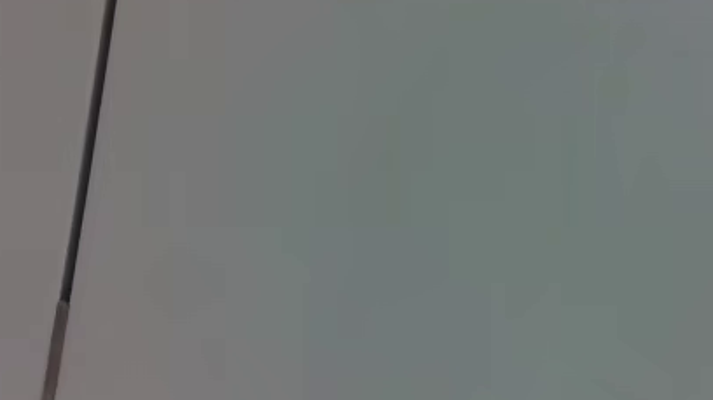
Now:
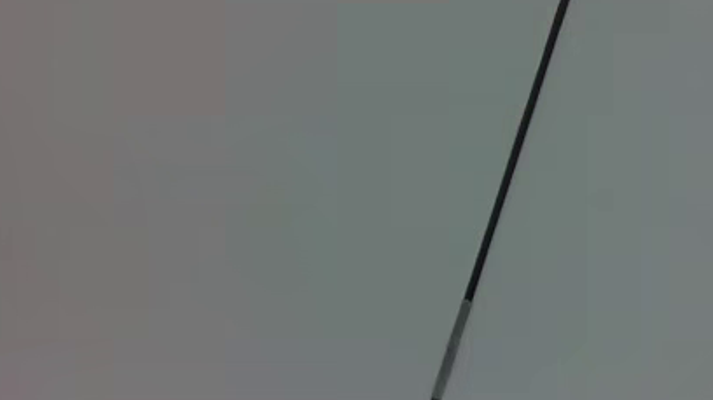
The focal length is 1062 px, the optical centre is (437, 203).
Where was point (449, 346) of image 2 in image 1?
[52, 357]
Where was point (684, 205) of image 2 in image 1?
[280, 165]
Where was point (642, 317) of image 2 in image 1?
[255, 287]
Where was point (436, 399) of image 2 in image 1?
out of view
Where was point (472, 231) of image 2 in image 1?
[57, 230]
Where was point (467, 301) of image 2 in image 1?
[64, 305]
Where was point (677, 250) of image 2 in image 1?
[280, 213]
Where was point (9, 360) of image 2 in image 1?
out of view
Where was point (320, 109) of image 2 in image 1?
out of view
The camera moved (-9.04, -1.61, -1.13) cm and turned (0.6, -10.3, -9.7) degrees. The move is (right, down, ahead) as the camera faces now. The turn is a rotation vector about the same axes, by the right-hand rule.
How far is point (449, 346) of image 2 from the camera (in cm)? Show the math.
Same point in image 1: (52, 357)
Lens distortion: small
With the camera's turn undone = (52, 357) rotated by (-0.6, 10.3, 9.7) degrees = (236, 312)
Shift in x = 236 - 449 = -213 px
Pixels from centre = 236 - 437 = -201 px
Depth = (focal length * move right - pixels from centre * move ahead) / shift = (1062 * (-9.04) - (-201) * (-1.13)) / (-213) = (-9600.48 - 227.13) / (-213) = -9827.61 / (-213) = 46.1 cm
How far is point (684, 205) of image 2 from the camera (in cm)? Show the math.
Same point in image 1: (280, 165)
Lens distortion: small
With the camera's turn undone = (280, 165) rotated by (-0.6, 10.3, 9.7) degrees = (479, 167)
Shift in x = 479 - 684 = -205 px
Pixels from centre = 479 - 437 = 42 px
Depth = (focal length * move right - pixels from centre * move ahead) / shift = (1062 * (-9.04) - 42 * (-1.13)) / (-205) = (-9600.48 - (-47.46)) / (-205) = -9553.02 / (-205) = 46.6 cm
